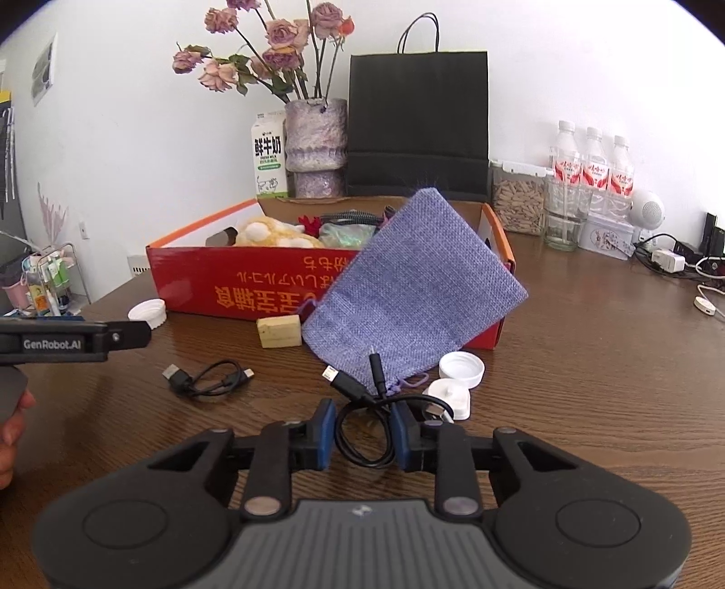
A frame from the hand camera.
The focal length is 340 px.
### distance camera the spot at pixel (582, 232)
475 mm.

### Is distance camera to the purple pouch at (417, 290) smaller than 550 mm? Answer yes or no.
Yes.

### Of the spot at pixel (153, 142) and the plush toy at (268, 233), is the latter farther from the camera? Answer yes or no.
No.

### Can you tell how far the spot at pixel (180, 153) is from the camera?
801 mm.

